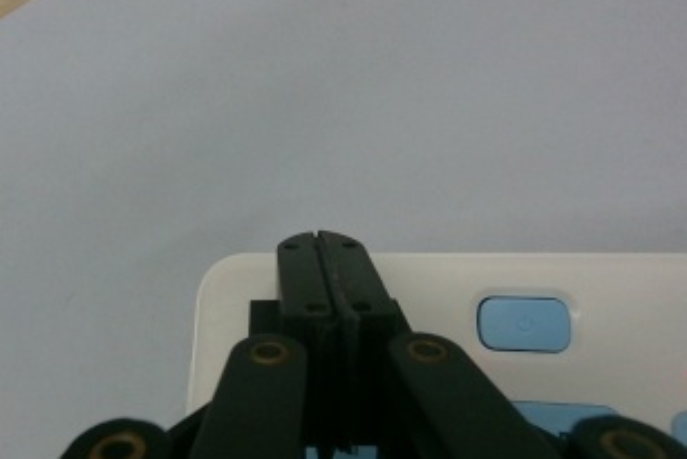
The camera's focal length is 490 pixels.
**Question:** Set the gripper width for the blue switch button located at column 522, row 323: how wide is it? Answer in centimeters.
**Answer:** About 1.1 cm

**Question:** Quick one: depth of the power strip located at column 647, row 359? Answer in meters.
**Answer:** About 0.096 m

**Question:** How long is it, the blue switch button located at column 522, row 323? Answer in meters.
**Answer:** About 0.018 m

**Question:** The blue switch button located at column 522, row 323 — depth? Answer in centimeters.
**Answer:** About 10.2 cm

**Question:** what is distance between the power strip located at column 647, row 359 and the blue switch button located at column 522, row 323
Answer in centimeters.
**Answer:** About 2.4 cm

